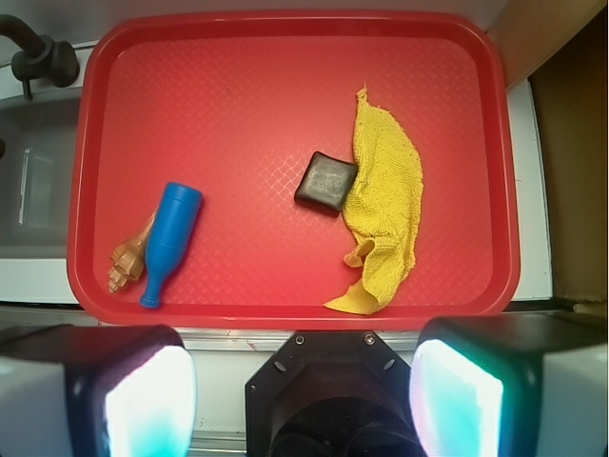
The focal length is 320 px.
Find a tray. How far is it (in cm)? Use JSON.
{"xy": [285, 315], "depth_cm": 28.6}
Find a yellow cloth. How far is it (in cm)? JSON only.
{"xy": [385, 208], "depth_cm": 29.7}
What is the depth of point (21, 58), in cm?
29.9
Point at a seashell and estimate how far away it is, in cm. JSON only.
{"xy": [131, 258], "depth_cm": 28.7}
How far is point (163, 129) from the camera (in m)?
0.315
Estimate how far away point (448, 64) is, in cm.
31.4
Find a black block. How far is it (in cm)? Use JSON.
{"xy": [326, 180], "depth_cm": 29.1}
